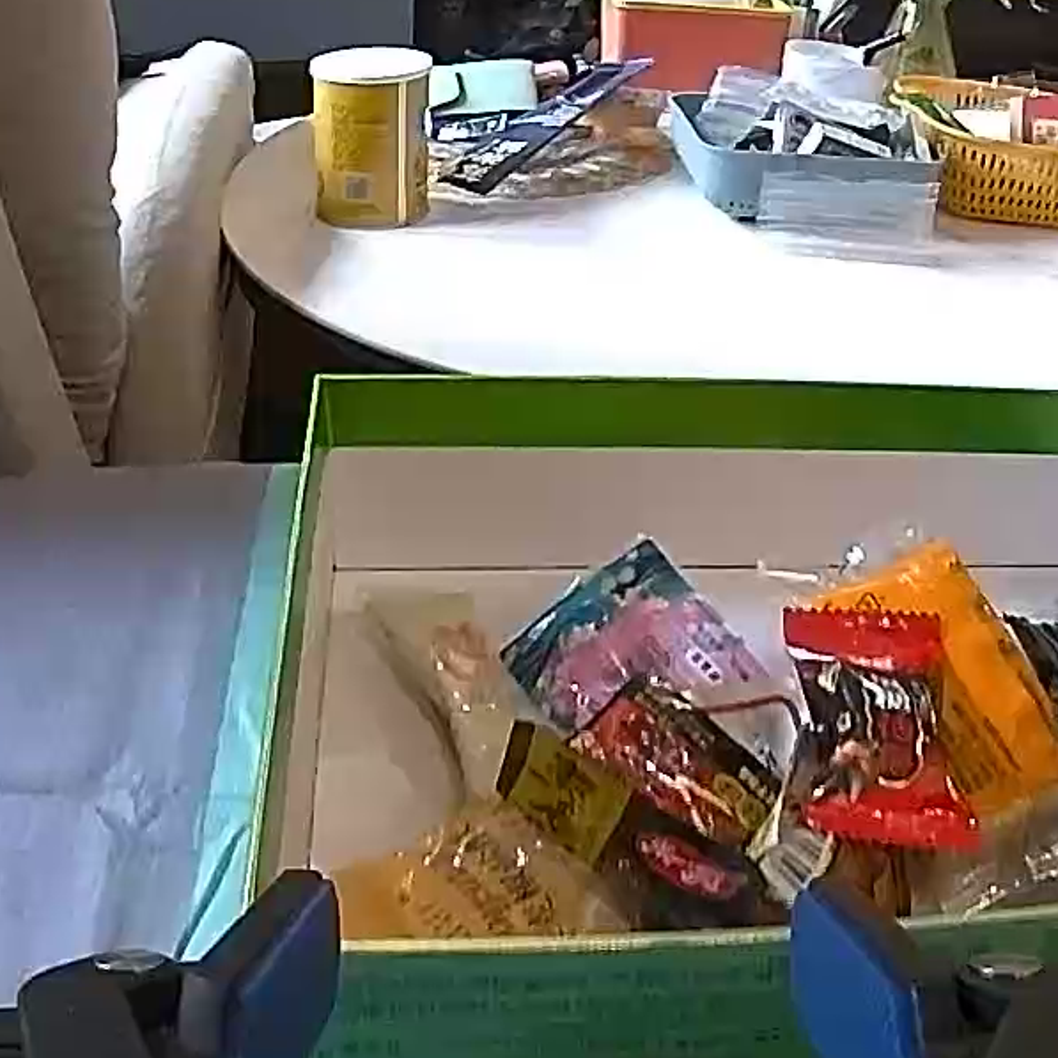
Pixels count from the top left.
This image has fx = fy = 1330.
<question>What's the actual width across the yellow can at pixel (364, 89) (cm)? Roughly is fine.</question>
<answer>around 8 cm</answer>
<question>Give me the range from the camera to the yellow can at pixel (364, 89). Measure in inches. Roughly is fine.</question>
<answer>around 34 in</answer>
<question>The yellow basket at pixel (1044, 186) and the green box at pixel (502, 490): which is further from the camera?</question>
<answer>the yellow basket</answer>
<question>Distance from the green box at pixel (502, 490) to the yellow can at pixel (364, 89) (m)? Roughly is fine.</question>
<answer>around 0.57 m</answer>
